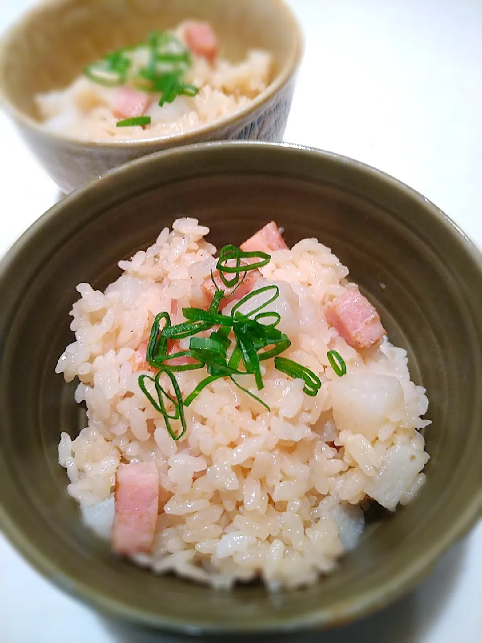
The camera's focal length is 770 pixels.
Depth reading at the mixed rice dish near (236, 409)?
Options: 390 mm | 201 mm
201 mm
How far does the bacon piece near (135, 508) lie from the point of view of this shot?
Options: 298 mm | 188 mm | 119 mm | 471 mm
188 mm
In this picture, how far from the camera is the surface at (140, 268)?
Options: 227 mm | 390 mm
227 mm
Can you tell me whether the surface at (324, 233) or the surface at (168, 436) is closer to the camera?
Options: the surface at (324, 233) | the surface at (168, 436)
the surface at (168, 436)
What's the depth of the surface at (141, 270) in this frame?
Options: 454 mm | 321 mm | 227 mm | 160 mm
227 mm
